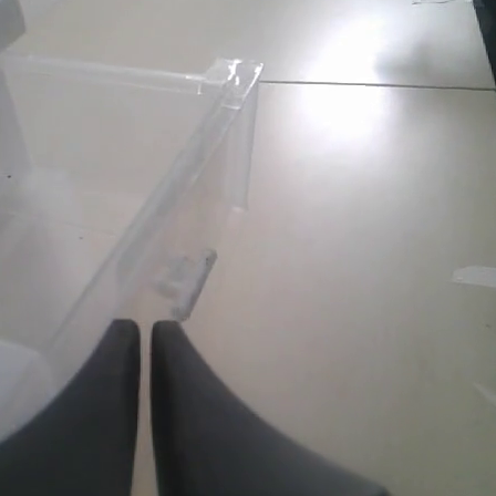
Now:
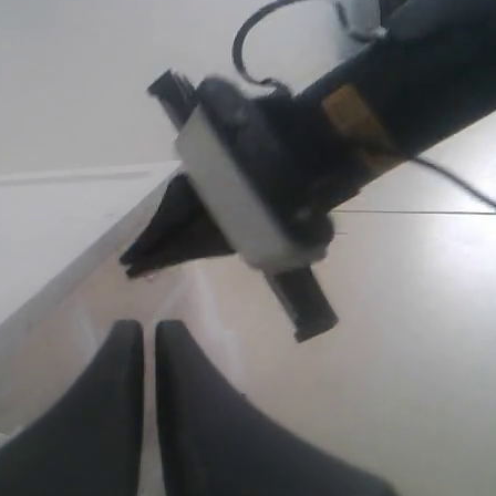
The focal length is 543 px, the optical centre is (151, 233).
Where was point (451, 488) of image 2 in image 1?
[354, 437]
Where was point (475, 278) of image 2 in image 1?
[365, 141]
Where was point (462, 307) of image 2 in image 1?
[352, 179]
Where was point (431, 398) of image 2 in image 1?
[322, 306]
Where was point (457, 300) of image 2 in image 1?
[346, 171]
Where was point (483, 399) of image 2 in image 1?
[384, 302]
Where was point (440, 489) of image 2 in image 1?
[340, 440]
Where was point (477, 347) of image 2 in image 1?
[373, 231]
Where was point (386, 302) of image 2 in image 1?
[265, 178]
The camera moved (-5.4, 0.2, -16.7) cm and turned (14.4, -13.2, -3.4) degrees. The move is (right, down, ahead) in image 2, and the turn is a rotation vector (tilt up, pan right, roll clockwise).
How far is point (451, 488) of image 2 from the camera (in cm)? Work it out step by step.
In image 1: (354, 437)
Lens distortion: small
Corrected for the turn = (354, 437) rotated by (-14.4, 13.2, 3.4) degrees = (541, 678)
Parallax in y = 678 - 488 = 190 px
Pixels from centre = 678 - 233 = 445 px
Depth = (focal length * move down - pixels from centre * move ahead) / parallax = (543 * 0.2 - 445 * (-16.7)) / 190 = (108.6 - (-7431.5)) / 190 = 7540.1 / 190 = 39.7 cm
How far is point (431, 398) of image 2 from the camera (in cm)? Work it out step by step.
In image 1: (322, 306)
Lens distortion: small
Corrected for the turn = (322, 306) rotated by (-14.4, 13.2, 3.4) degrees = (484, 488)
Parallax in y = 488 - 398 = 90 px
Pixels from centre = 488 - 233 = 255 px
Depth = (focal length * move down - pixels from centre * move ahead) / parallax = (543 * 0.2 - 255 * (-16.7)) / 90 = (108.6 - (-4258.5)) / 90 = 4367.1 / 90 = 48.5 cm
